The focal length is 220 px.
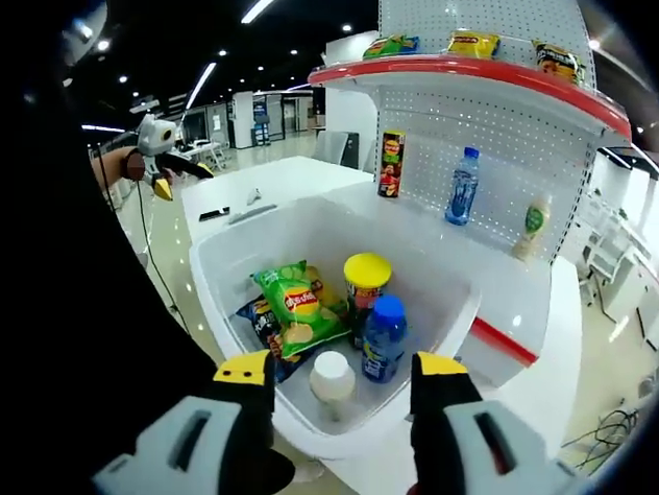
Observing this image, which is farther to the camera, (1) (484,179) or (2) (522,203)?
(1) (484,179)

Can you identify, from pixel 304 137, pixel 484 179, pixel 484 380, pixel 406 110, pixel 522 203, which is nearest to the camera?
pixel 484 380

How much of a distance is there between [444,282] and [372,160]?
6.466ft

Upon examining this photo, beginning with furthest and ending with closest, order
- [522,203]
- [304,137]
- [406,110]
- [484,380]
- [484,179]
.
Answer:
[304,137]
[406,110]
[484,179]
[522,203]
[484,380]

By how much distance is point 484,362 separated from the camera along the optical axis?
0.970ft

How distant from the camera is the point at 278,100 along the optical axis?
5910mm

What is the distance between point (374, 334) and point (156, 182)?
428mm

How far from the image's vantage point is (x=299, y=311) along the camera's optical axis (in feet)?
1.181

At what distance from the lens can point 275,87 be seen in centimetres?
542.6

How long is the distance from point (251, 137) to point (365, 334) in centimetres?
753.4

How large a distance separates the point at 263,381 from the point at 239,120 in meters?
7.616

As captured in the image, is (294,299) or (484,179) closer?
(294,299)

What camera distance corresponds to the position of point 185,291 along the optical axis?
5.281 feet

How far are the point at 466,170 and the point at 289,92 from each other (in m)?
7.447

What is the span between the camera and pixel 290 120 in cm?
637.3

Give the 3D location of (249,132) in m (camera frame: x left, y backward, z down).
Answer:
(2.639, -6.144, -3.742)

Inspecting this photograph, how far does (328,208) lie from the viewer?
484 millimetres

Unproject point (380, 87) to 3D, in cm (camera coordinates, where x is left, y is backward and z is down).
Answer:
(-16.3, -58.4, -54.1)

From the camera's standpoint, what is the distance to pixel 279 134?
259.28 inches

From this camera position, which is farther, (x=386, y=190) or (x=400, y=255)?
(x=386, y=190)

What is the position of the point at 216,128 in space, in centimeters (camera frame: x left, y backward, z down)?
(380.0, -583.7, -390.4)

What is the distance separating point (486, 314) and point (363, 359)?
0.219 meters

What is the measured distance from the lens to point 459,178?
1.503 ft
